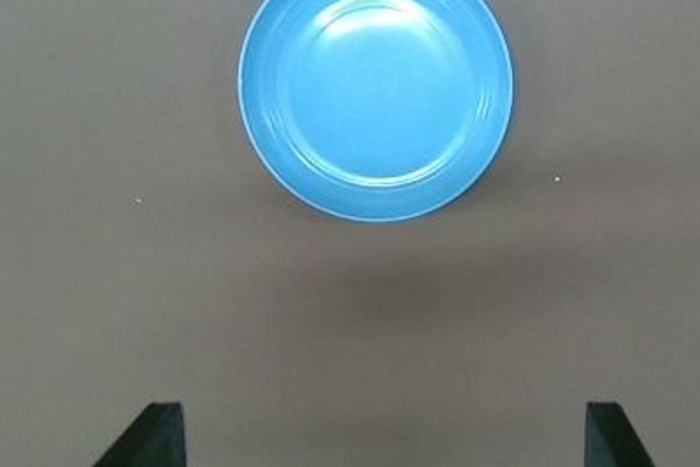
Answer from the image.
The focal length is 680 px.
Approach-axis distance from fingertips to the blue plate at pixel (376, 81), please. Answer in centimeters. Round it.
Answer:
35 cm more.
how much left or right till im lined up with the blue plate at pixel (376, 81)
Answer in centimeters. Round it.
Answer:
3 cm left or so.
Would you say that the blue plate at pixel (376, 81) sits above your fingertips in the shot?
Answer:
Yes.
